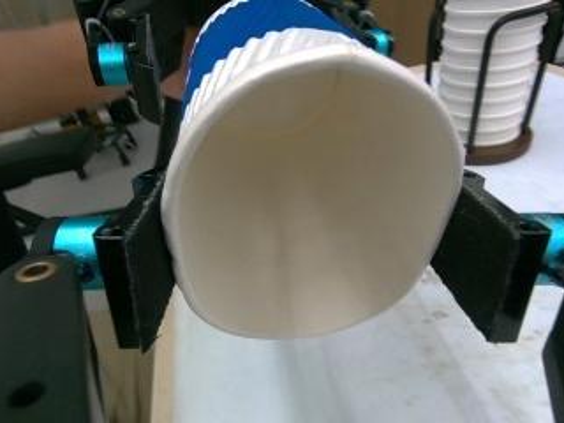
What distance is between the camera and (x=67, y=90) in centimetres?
31.3

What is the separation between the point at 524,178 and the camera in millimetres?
333

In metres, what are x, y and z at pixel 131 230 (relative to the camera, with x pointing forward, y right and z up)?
(0.073, -0.029, -0.004)

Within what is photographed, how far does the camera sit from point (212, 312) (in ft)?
0.310

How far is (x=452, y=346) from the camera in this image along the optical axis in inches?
8.49

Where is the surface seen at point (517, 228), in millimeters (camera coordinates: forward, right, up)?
(74, 45, -3)

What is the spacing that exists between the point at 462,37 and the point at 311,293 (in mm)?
306

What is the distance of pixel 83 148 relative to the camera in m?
0.417

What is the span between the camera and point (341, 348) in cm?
22.4

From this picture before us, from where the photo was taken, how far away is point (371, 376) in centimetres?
20.8

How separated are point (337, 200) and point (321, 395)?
131mm

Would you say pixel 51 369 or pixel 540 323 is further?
pixel 540 323

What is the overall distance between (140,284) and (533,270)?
0.253ft

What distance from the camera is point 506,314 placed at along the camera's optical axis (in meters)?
0.080

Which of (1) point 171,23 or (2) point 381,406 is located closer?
(1) point 171,23

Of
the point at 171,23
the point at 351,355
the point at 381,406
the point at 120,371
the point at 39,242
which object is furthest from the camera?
the point at 120,371

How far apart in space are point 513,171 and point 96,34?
0.344 meters
